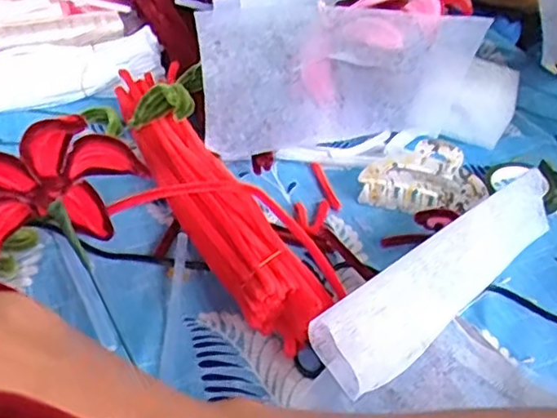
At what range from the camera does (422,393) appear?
0.365 m

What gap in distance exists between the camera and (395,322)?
373mm

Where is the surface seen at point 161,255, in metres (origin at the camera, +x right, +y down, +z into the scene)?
(-0.084, 0.033, 0.467)

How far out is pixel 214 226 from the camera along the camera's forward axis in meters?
0.442

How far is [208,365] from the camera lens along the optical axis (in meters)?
0.404

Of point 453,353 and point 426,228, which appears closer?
point 453,353

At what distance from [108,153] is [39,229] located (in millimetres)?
84

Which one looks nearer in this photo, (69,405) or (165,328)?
(69,405)

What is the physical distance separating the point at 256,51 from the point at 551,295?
11.23 inches

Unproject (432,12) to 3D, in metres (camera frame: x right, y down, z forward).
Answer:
(0.122, -0.156, 0.503)

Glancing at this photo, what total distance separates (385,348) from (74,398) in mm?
221

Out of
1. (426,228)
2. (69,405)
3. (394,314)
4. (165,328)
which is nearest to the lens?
(69,405)

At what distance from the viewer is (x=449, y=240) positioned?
1.342 ft

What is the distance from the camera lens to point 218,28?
49.3 cm

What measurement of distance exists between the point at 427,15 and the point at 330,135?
0.401ft

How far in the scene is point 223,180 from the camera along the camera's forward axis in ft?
1.526

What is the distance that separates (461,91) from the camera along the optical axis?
1.754 feet

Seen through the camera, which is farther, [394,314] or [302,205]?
[302,205]

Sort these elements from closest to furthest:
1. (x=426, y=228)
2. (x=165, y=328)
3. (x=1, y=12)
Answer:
(x=165, y=328), (x=426, y=228), (x=1, y=12)

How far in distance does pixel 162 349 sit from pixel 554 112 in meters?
0.427

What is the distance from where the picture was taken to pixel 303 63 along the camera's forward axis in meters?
0.498

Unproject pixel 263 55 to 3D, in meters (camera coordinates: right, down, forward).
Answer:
(-0.012, -0.120, 0.502)

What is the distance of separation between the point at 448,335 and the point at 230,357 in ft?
0.461
